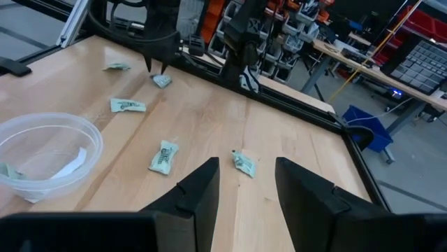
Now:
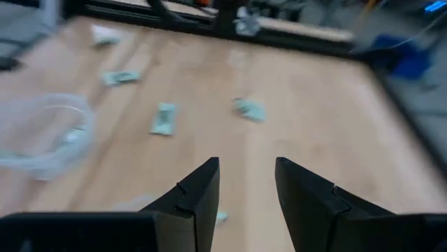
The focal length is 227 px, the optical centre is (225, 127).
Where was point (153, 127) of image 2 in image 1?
[153, 163]
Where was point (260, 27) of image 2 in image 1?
[259, 85]
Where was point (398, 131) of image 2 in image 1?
hidden
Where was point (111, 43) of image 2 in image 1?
[123, 69]
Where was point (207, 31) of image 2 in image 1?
[213, 78]
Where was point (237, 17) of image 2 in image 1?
[242, 72]
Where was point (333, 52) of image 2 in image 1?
[319, 121]
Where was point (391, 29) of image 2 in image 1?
[362, 103]
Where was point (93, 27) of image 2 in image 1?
[109, 50]
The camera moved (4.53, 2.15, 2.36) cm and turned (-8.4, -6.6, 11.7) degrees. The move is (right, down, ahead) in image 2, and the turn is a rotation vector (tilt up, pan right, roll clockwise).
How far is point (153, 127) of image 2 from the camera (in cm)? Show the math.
Match in image 1: (153, 163)
Lens distortion: small
Without the rotation = (153, 163) rotated by (8.4, 6.6, -11.7) degrees = (187, 140)
Shift in x = 187 - 153 = 34 px
Pixels from centre = 187 - 225 = -38 px
Depth = (focal length * move right - pixels from centre * move ahead) / shift = (227 * 4.53 - (-38) * 2.36) / 34 = (1028.31 - (-89.68)) / 34 = 1117.99 / 34 = 32.9 cm
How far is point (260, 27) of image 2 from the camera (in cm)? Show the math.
Match in image 1: (259, 85)
Lens distortion: small
Without the rotation = (259, 85) rotated by (8.4, 6.6, -11.7) degrees = (275, 39)
Shift in x = 275 - 260 = 15 px
Pixels from centre = 275 - 225 = 50 px
Depth = (focal length * move right - pixels from centre * move ahead) / shift = (227 * 4.53 - 50 * 2.36) / 15 = (1028.31 - 118) / 15 = 910.31 / 15 = 60.7 cm
